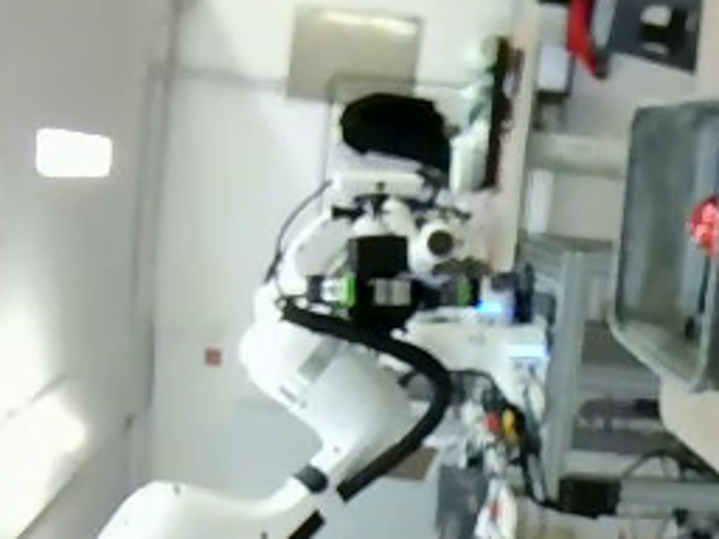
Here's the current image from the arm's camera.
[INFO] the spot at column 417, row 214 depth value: 0.97m.
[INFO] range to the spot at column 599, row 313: 2.33m.
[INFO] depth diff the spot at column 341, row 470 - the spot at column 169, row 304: -4.85m.
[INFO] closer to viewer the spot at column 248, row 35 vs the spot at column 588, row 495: The spot at column 588, row 495.
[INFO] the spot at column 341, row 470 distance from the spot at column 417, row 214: 0.25m.
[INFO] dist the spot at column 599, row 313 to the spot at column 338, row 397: 1.50m.
